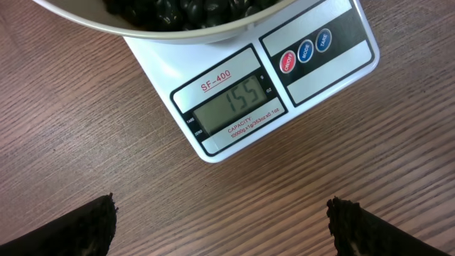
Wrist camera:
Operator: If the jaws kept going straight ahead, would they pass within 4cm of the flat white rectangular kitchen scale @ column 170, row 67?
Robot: no
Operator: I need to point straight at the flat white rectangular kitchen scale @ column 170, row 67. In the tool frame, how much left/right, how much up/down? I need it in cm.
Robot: 3.9cm to the left and 4.0cm up
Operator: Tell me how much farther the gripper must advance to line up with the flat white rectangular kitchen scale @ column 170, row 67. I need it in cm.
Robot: approximately 8.9cm
